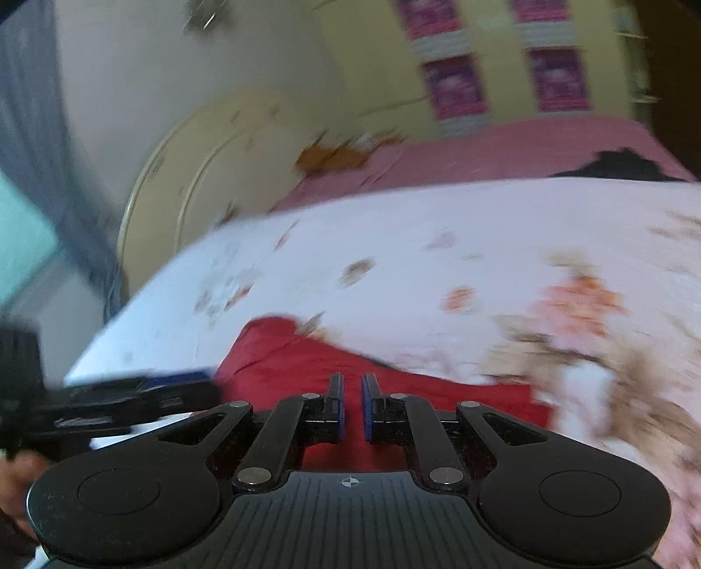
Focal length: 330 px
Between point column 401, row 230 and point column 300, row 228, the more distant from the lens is point column 300, row 228.
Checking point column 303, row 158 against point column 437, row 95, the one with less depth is point column 303, row 158.
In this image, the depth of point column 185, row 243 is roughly 1143 millimetres.
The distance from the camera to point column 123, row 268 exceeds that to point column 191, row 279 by 310 millimetres.
